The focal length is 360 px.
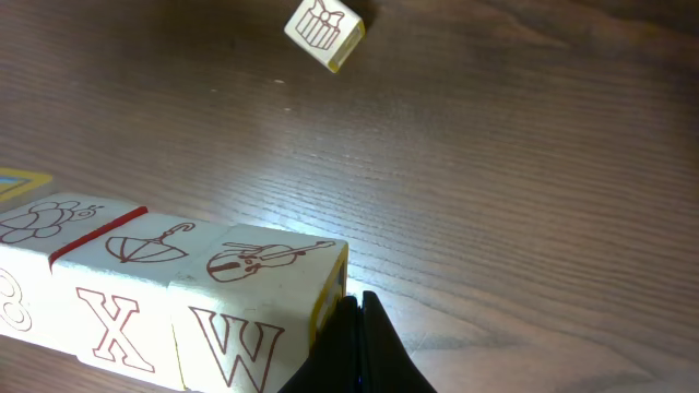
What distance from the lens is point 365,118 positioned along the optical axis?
21.9cm

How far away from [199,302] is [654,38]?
10.09 inches

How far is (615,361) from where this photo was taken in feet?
0.73

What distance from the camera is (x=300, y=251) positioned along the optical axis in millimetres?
96

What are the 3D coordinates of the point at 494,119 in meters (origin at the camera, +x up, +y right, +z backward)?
(0.045, 0.088, -0.209)

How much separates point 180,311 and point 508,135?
0.644 ft

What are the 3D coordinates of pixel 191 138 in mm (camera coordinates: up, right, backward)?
(38, -103, -235)

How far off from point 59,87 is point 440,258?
28.2 centimetres

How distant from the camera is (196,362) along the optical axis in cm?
8.5

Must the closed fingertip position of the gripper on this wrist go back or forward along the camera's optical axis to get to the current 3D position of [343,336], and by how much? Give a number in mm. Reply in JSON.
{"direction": "back", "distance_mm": 24}

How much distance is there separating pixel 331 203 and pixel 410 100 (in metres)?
0.08

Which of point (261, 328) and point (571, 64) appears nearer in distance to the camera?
point (261, 328)

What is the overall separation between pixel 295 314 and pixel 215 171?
184 mm

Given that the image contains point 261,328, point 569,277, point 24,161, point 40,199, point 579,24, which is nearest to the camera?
point 261,328

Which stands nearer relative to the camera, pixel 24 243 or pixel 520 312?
pixel 24 243

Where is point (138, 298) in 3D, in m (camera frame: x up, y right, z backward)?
(-0.024, -0.049, -0.082)

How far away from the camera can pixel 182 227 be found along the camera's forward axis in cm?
10.5

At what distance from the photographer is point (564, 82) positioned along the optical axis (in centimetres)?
20.1

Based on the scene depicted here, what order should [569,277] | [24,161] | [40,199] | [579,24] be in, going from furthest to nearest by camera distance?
[24,161] > [569,277] > [579,24] > [40,199]

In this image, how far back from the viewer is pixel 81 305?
0.288 feet

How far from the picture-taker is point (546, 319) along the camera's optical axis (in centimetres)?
22.5

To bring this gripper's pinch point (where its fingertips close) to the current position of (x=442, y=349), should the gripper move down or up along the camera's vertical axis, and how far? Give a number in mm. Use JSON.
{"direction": "down", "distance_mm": 69}

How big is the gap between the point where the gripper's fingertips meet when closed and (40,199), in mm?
108

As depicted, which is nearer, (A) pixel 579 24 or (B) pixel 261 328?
(B) pixel 261 328

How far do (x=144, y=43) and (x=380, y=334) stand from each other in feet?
0.81

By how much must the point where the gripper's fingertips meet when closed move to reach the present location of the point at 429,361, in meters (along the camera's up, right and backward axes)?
(-0.078, 0.057, -0.145)

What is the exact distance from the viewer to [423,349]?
9.40 inches
